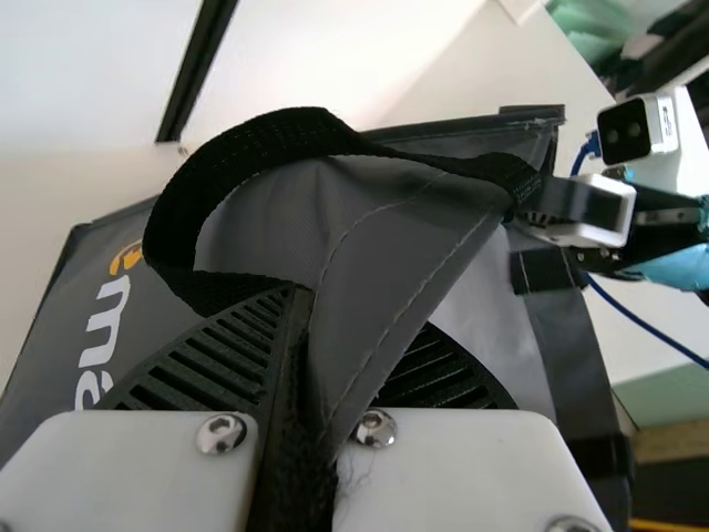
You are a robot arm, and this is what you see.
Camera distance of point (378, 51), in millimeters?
Roughly 729 millimeters.

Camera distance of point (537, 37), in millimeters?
Roughly 770 millimeters.

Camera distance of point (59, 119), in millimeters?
Roughly 504 millimeters.

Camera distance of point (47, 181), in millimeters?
Roughly 532 millimeters.

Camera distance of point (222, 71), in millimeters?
Roughly 578 millimeters.

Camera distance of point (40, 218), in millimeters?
Roughly 507 millimeters.

